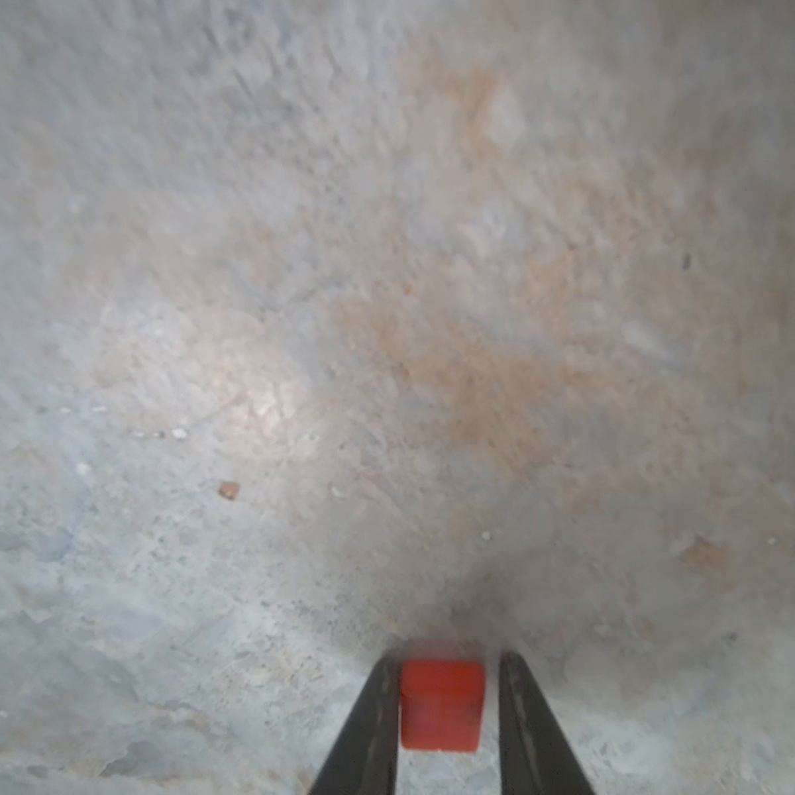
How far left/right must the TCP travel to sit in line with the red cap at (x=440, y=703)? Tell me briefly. For the red cap at (x=440, y=703): 2 millimeters left.
